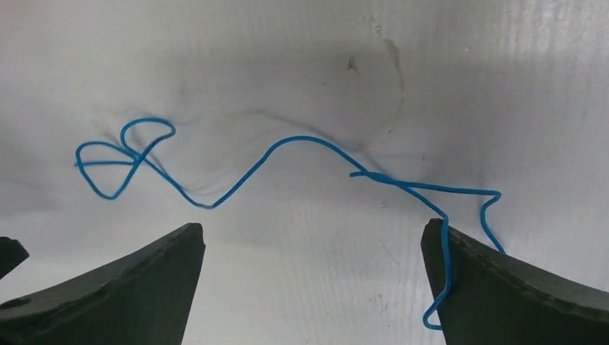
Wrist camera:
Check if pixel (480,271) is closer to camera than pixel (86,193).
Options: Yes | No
Yes
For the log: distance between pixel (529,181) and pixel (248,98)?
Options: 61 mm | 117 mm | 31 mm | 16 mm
117 mm
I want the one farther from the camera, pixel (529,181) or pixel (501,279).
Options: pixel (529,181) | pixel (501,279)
pixel (529,181)
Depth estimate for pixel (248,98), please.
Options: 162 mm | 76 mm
162 mm
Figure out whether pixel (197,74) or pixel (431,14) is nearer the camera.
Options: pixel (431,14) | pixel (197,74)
pixel (431,14)
